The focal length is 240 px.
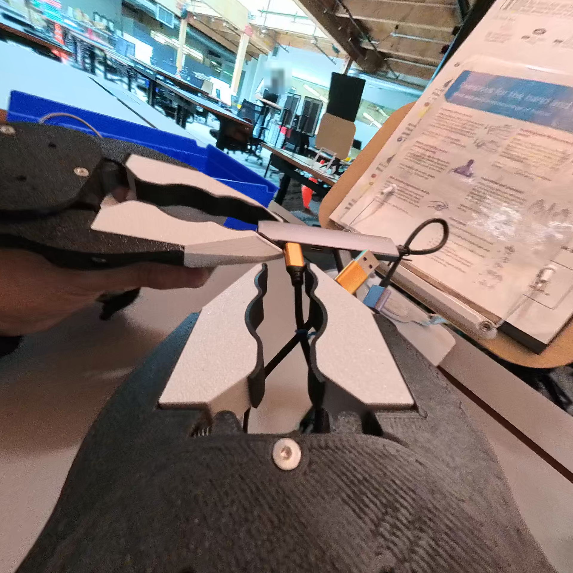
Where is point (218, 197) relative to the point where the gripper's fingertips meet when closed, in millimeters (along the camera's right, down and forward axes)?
(-43, -42, 0)

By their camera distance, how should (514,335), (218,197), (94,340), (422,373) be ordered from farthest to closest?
(514,335), (94,340), (218,197), (422,373)

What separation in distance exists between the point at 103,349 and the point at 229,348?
0.17 m

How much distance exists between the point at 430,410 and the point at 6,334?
209 mm

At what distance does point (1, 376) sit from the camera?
0.15 metres

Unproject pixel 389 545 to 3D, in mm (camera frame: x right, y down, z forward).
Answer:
(17, 42, 39)

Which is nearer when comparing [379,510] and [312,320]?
[379,510]

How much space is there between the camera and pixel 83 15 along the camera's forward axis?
13.758ft

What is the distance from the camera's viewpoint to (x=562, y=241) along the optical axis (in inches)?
10.05

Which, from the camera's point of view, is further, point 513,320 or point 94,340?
point 513,320

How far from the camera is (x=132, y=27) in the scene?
458.2 centimetres

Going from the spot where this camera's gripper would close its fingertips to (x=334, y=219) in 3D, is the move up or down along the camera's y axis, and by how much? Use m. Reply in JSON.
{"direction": "up", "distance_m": 0.084}

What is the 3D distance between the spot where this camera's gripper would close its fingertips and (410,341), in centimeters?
30.6

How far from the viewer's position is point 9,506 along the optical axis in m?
0.12

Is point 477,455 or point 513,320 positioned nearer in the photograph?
point 477,455

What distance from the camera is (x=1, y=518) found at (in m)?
0.11

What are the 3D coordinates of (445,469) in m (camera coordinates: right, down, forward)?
(0.034, 0.039, 0.051)

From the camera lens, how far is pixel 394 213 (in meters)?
0.33

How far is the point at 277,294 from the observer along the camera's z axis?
13.52 inches

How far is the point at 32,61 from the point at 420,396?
63.95 inches

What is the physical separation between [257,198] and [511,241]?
341 millimetres

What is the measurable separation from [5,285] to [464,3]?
5.48 metres

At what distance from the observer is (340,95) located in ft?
5.36

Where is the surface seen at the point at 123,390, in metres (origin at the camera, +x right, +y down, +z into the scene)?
(-0.044, 0.028, 0.066)

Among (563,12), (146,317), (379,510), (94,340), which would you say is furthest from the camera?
(563,12)

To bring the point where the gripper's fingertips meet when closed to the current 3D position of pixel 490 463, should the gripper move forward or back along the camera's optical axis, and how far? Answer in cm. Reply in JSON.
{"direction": "back", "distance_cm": 10.1}

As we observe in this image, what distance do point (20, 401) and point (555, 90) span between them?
1.910ft
